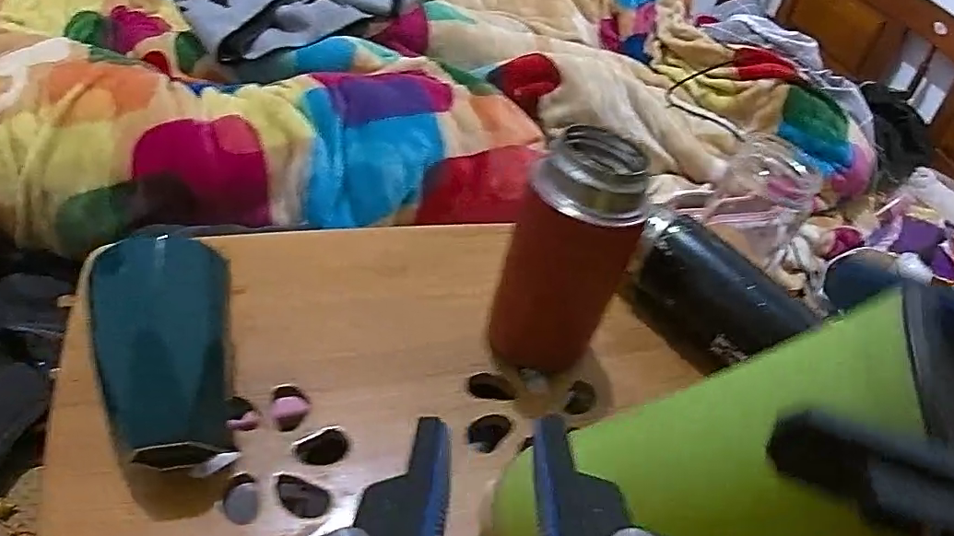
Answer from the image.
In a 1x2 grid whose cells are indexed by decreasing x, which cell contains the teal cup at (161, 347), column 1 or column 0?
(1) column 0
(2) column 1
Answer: 2
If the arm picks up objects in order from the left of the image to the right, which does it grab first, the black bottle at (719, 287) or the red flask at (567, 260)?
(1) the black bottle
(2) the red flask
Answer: 2
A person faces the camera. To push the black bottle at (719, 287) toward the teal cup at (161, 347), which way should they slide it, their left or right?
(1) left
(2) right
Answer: 2
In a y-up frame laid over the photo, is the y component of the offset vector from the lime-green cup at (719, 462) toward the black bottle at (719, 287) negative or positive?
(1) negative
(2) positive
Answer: 2
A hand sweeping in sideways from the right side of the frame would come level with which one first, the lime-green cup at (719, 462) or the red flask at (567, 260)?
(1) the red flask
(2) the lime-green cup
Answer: 2
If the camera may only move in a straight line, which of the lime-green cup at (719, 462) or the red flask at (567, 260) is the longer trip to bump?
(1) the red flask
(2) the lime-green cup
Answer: 1
